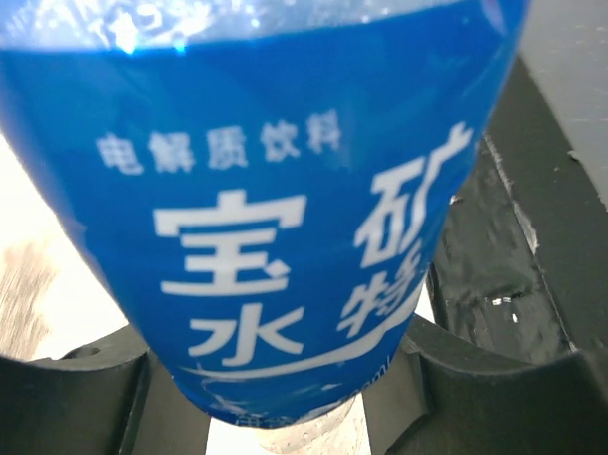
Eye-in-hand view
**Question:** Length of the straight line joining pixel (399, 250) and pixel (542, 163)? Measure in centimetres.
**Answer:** 27.8 cm.

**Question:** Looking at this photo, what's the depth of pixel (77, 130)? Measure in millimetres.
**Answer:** 43 mm.

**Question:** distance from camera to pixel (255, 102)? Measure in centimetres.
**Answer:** 4.2 cm.

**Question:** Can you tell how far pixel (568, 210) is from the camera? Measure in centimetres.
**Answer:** 26.4 cm.

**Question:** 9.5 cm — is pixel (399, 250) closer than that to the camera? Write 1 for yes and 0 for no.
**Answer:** 1

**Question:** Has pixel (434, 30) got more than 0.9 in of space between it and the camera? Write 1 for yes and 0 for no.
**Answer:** 1

